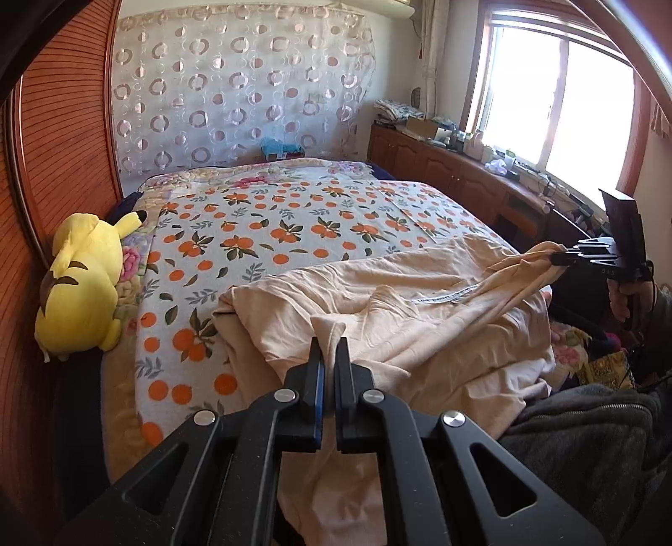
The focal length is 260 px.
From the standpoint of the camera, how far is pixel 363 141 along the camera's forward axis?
2173 mm

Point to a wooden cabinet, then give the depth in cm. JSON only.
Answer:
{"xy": [462, 177], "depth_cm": 143.3}

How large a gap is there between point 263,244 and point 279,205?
0.405 ft

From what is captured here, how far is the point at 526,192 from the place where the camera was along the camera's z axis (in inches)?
44.34

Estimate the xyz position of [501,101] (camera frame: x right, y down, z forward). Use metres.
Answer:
(1.341, -1.415, 1.310)

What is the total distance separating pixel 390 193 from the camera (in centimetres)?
55.0

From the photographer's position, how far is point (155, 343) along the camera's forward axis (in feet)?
0.683

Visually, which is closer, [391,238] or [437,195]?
[391,238]

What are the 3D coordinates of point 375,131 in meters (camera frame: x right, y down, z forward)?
(0.420, -1.391, 2.087)

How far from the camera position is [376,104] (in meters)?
1.907

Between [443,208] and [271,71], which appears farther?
[271,71]

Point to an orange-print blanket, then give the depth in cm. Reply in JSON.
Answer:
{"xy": [273, 235], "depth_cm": 36.6}

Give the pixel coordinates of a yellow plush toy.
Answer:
(83, 285)

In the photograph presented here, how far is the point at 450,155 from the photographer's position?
58.12 inches

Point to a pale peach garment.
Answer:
(398,302)

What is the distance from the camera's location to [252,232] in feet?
1.204

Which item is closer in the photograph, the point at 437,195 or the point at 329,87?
the point at 437,195

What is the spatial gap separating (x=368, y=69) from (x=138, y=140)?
1.998m

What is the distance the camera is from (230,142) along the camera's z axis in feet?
5.783

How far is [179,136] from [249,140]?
1.940ft

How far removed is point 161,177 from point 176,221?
3.691 ft
